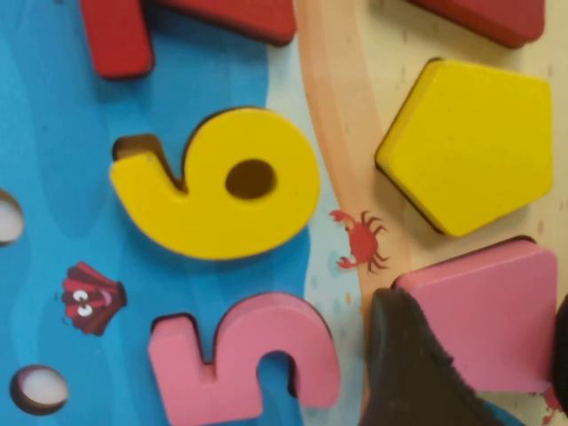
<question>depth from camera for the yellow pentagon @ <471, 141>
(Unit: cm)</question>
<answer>10.7</answer>
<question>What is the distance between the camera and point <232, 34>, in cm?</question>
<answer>10.5</answer>
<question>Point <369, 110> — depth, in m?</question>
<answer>0.111</answer>
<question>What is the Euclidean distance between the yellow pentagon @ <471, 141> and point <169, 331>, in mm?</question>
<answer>72</answer>
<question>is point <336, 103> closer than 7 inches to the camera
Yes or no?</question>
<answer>yes</answer>
